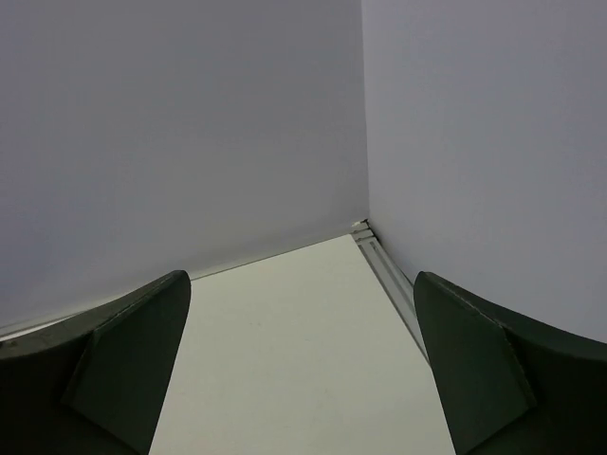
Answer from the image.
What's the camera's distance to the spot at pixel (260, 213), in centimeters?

About 83.9 centimeters.

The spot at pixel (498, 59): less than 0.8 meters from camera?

Yes.

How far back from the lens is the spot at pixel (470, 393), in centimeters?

About 9.6 centimeters.

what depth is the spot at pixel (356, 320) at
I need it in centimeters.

About 70.0 centimeters.

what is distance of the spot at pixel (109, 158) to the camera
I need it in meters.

About 0.671 meters.

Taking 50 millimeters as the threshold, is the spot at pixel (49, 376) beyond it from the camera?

Yes.

